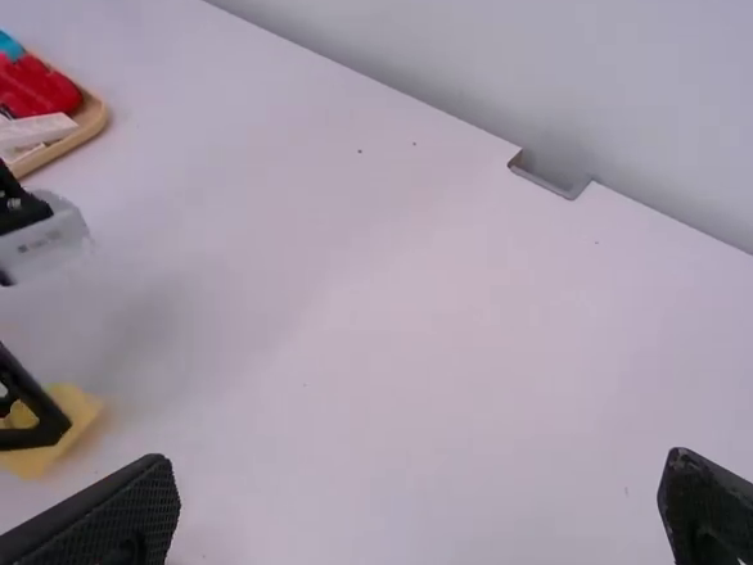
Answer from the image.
### How far does the pale yellow block at pixel column 30, row 464 sit from the gripper fingertips?
approx. 285 millimeters

